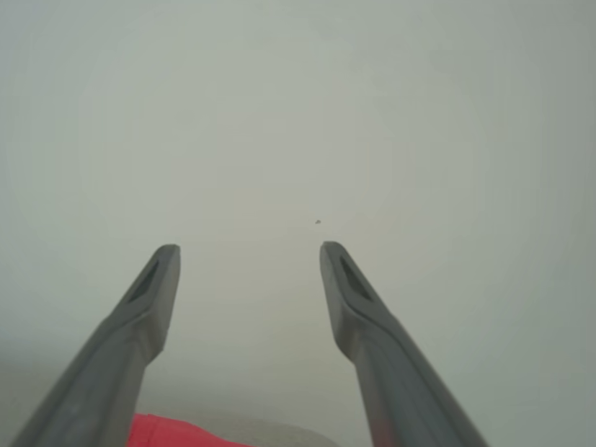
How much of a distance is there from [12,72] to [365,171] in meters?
0.406

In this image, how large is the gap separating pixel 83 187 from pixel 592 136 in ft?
2.010

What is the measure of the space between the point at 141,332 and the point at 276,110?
367 millimetres

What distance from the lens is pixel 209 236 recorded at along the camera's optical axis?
435mm

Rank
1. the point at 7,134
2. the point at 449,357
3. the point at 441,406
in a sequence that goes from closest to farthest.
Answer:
the point at 441,406
the point at 7,134
the point at 449,357

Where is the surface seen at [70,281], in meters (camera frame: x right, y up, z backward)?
(-0.288, -0.073, -0.419)

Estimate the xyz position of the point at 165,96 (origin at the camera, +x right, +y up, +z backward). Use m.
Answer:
(-0.147, 0.141, -0.388)

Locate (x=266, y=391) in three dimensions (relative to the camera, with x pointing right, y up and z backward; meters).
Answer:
(-0.046, -0.246, -0.502)

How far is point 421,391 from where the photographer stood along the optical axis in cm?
6.5

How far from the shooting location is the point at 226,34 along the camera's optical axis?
38.2cm

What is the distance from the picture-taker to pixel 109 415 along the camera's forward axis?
0.188 feet

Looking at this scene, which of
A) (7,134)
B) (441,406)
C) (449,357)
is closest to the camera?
(441,406)

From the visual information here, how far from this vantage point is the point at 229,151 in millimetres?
414

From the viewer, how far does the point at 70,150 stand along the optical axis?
38.4cm

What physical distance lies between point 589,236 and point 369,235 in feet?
0.959

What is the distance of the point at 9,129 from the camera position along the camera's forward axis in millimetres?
366

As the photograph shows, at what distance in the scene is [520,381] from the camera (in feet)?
1.760

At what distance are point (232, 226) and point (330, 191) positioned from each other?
0.128 m

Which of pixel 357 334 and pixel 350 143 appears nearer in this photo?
pixel 357 334

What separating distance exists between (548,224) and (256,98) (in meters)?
0.401

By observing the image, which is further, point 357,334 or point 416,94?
point 416,94

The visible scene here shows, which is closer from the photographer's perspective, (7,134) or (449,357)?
(7,134)

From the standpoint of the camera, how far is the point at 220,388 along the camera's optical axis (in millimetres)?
490
